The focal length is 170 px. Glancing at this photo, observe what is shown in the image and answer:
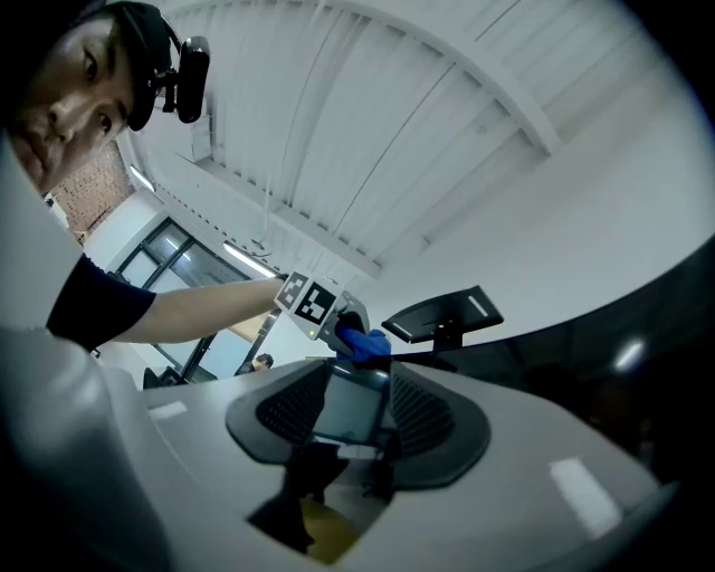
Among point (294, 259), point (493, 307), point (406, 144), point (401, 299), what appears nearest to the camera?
point (493, 307)

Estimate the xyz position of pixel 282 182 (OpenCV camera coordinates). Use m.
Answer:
(-0.758, -0.956, 1.434)

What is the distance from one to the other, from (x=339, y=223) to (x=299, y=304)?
5.036 ft

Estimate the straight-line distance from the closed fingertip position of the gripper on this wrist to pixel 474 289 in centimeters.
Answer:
22.8

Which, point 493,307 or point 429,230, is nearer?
point 493,307

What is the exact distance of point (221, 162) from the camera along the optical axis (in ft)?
4.576

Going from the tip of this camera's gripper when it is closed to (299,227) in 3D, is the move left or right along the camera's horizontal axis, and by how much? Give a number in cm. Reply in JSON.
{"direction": "left", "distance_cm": 59.2}

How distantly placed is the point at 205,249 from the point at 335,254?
10.071 ft

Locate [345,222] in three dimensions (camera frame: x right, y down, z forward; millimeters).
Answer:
(-137, -563, 1596)

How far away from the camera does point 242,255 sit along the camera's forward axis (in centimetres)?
188.9

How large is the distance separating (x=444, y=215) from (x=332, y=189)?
0.950 meters

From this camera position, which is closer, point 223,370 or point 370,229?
point 370,229

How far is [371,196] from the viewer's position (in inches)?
50.83

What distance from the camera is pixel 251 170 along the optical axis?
139.9 cm

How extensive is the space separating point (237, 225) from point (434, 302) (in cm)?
294.3

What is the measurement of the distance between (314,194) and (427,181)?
0.985m

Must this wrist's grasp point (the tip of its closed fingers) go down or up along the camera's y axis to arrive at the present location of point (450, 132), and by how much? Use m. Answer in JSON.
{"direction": "up", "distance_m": 0.953}

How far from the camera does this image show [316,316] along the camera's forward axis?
241 millimetres

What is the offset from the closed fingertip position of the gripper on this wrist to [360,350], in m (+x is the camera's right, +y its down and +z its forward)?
(0.008, 0.081, 0.204)

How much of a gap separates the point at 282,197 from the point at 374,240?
1.073 m

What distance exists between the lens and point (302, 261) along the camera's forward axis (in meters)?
2.393

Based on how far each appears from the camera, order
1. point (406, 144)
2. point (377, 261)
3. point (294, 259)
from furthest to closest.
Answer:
point (294, 259) > point (377, 261) > point (406, 144)

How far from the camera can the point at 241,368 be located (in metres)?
1.609

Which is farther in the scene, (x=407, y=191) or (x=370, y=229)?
(x=370, y=229)

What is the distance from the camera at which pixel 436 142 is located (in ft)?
2.742

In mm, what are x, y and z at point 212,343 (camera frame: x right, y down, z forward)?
(-2453, 1052, 2208)

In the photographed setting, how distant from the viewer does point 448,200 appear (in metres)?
1.100
